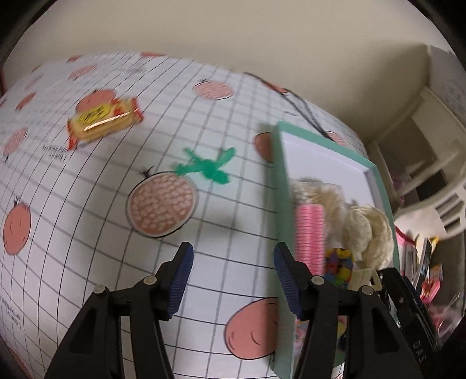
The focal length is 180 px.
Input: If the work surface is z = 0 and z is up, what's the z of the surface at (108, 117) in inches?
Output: Its height is 0.9 inches.
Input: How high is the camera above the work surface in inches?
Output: It's 5.8 inches up.
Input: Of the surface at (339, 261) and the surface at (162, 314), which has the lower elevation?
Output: It's the surface at (339, 261).
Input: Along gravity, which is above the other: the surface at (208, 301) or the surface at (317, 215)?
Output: The surface at (317, 215) is higher.
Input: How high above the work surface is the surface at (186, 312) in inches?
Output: Its height is 0.0 inches.
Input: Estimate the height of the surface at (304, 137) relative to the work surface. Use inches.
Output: It's 0.8 inches up.
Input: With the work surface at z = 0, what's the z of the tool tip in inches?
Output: The tips are 0.8 inches up.
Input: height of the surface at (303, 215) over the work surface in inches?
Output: It's 1.6 inches up.
